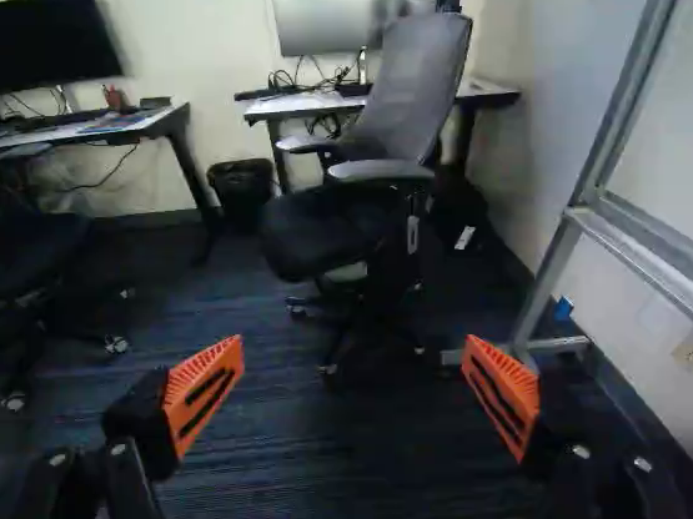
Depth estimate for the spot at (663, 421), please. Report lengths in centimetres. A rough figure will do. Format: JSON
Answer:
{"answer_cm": 79}
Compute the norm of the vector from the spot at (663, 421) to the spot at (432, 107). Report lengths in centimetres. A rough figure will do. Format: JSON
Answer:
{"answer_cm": 109}
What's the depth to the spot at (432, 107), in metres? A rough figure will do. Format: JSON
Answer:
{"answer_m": 0.77}
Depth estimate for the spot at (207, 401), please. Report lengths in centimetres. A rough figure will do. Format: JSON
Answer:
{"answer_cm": 15}
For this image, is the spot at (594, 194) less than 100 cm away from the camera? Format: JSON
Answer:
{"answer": true}
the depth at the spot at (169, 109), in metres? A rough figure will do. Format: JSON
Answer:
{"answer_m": 1.60}
